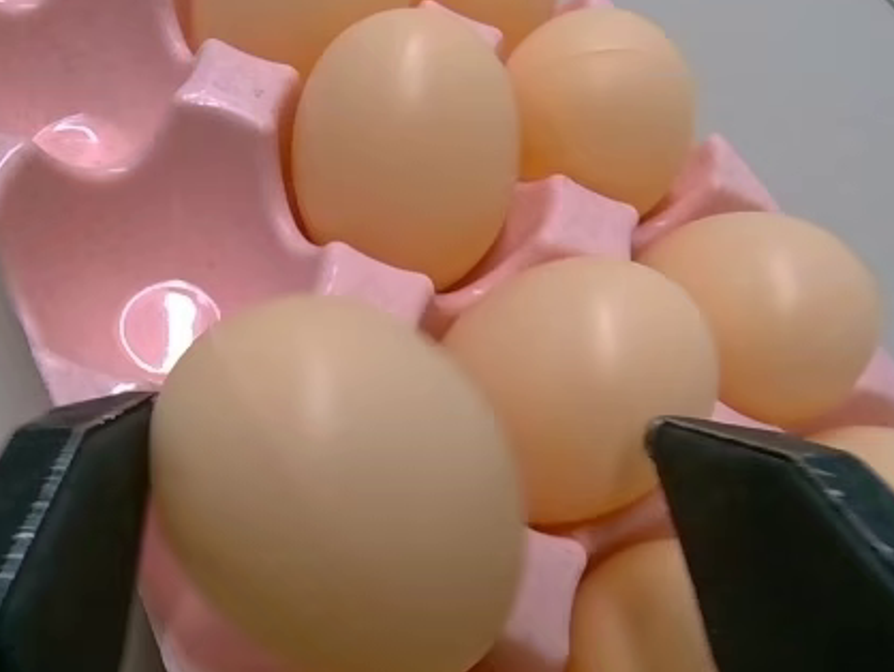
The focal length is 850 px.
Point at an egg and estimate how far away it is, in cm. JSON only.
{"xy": [336, 493], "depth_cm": 8.2}
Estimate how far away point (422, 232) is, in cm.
13.9
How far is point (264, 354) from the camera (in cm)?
8.9
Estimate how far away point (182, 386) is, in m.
0.092
